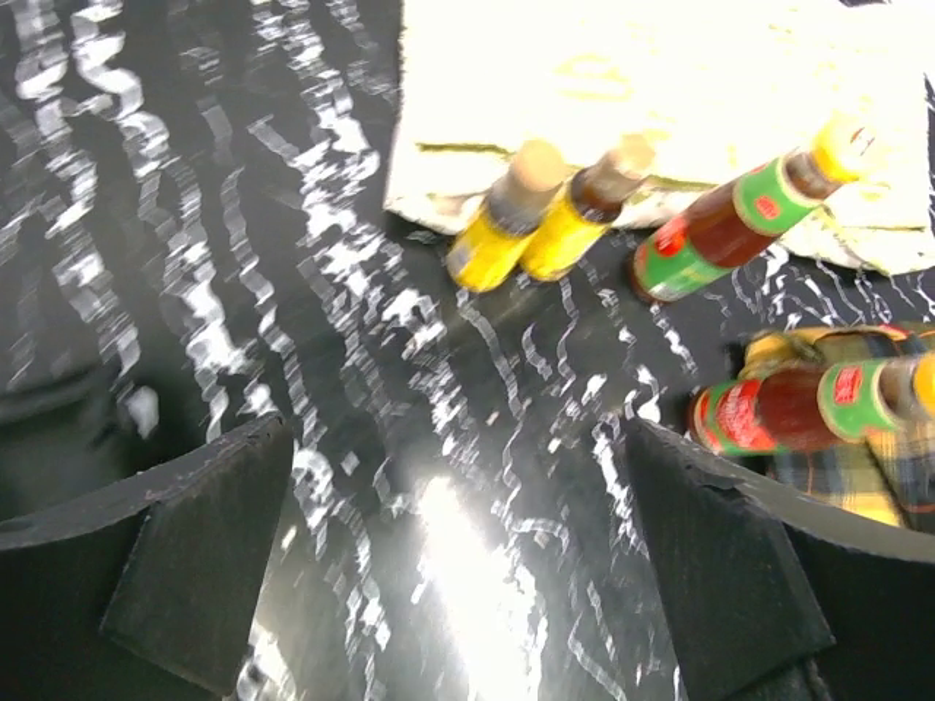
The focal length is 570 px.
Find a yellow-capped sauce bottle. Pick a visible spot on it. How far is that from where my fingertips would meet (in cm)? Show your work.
Where the fingertips would meet: pixel (462, 430), depth ≈ 14.9 cm
Yellow-capped sauce bottle: pixel (488, 249), depth ≈ 34.3 cm
Forward = object depth - fingertip depth = 34.3 - 14.9 = 19.4 cm
Right of the fingertips ≈ 1.3 cm
Down from the fingertips ≈ -8.4 cm
Total distance = √(forward² + right² + down²) = √(19.4² + 1.3² + (-8.4)²) = 21.2 cm
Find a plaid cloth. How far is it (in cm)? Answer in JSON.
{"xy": [881, 478], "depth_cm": 42.2}
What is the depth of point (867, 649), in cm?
6.2
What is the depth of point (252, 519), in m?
0.12
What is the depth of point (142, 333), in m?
0.37
